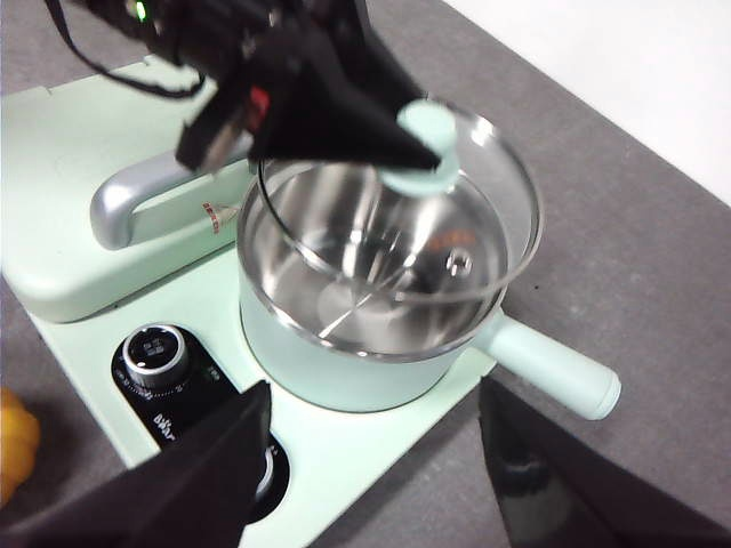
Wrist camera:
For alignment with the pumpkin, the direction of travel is left.
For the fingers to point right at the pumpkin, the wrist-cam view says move down.
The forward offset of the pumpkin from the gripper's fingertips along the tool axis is 137 millimetres.
